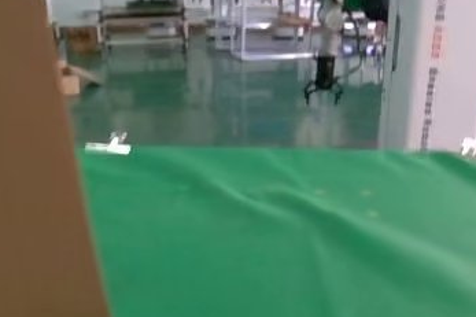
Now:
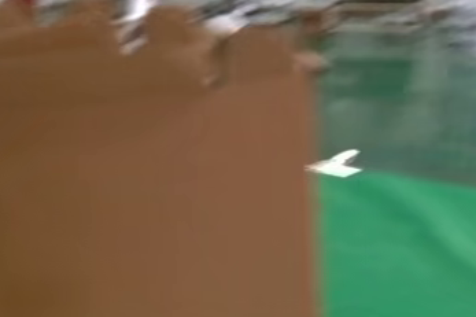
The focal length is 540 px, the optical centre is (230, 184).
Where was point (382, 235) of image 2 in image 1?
[161, 200]
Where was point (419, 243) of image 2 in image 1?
[195, 201]
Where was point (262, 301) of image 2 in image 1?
[28, 239]
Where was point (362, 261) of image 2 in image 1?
[144, 223]
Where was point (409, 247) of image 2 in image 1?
[187, 205]
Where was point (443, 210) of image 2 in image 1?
[216, 174]
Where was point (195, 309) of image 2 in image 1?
out of view
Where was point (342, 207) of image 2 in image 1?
[120, 184]
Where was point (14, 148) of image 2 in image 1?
out of view
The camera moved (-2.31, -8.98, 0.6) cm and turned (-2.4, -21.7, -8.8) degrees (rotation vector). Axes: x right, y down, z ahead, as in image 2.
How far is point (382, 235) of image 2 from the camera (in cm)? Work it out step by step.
Match in image 1: (161, 200)
Lens distortion: small
Corrected for the turn = (161, 200) rotated by (2.4, 21.7, 8.8) degrees = (368, 182)
Disparity in y = 182 - 235 = -53 px
Pixels from centre = 182 - 184 = -2 px
Depth = (focal length × move down - pixels from centre × move ahead) / disparity = (540 × (-8.98) - (-2) × 0.6) / (-53) = (-4849.2 - (-1.2)) / (-53) = -4848 / (-53) = 91.5 cm
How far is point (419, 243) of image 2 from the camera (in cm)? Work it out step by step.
Match in image 1: (195, 201)
Lens distortion: small
Corrected for the turn = (195, 201) rotated by (2.4, 21.7, 8.8) degrees = (404, 189)
Disparity in y = 189 - 243 = -54 px
Pixels from centre = 189 - 184 = 5 px
Depth = (focal length × move down - pixels from centre × move ahead) / disparity = (540 × (-8.98) - 5 × 0.6) / (-54) = (-4849.2 - 3) / (-54) = -4852.2 / (-54) = 89.9 cm
